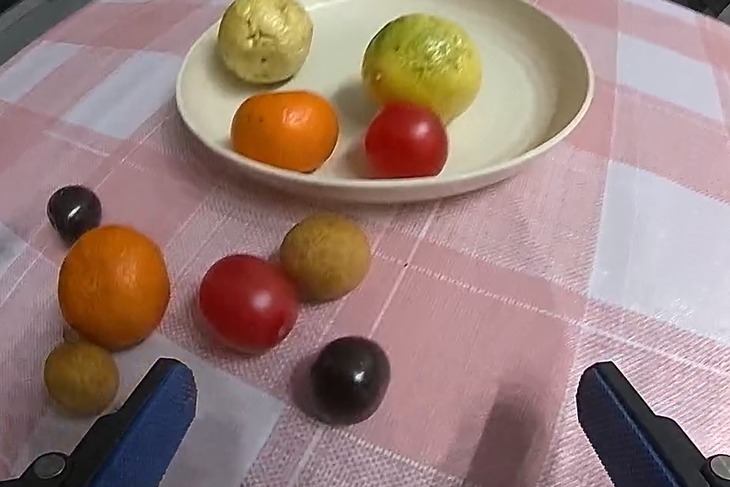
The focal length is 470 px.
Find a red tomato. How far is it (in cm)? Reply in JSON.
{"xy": [404, 140], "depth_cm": 16.7}
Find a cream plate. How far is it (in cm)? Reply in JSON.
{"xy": [546, 44], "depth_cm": 23.4}
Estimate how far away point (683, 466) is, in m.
0.07
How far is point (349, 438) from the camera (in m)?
0.13
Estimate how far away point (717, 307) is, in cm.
15.0
